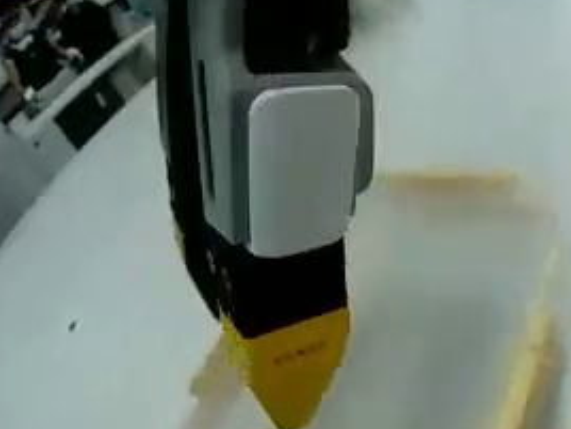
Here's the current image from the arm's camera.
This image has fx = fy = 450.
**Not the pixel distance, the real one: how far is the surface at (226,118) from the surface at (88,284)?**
Approximately 43.1 cm

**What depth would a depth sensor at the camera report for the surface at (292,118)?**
Approximately 7.6 cm

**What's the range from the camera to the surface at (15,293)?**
Approximately 58.0 cm

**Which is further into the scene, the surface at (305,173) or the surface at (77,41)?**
The surface at (77,41)

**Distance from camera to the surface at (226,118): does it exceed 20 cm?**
No

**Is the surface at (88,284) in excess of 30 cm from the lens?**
Yes

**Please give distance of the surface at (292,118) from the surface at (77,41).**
Approximately 423.6 cm

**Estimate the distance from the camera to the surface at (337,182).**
Approximately 8.3 cm

